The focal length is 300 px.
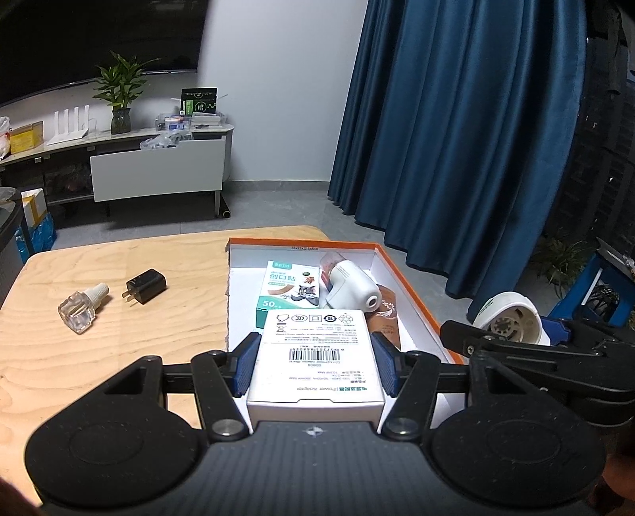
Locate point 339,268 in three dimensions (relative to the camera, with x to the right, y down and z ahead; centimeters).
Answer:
(2.6, -0.4, 34.7)

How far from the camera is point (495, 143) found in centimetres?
89.9

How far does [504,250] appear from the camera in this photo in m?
0.885

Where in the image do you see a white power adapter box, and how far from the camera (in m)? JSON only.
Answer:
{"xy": [316, 357], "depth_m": 0.109}

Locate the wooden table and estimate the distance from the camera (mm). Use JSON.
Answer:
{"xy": [119, 318], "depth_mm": 305}

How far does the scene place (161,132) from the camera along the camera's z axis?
3.616 feet

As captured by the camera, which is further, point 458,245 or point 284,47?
point 284,47

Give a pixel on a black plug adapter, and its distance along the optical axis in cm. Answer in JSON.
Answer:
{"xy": [145, 285], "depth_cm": 33.6}

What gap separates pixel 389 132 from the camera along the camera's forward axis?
4.430 ft

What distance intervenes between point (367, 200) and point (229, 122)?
0.908m

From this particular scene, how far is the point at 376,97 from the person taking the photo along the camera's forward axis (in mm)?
1370

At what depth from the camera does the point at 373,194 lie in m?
1.538

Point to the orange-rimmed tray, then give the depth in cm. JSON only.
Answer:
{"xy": [413, 293], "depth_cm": 37.0}

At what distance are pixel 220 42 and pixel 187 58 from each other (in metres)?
0.208

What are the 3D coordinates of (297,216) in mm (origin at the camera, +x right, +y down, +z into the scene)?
(-109, -306, 1608)

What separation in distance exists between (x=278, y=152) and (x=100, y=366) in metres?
1.710

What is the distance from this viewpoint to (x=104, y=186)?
0.986 m

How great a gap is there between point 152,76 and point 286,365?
5.679 feet

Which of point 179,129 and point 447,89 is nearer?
point 447,89

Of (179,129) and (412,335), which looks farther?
(179,129)

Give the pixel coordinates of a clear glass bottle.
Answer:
(83,314)

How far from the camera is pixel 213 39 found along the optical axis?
1155 millimetres

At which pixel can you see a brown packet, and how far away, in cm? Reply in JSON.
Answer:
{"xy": [387, 318], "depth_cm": 33.9}
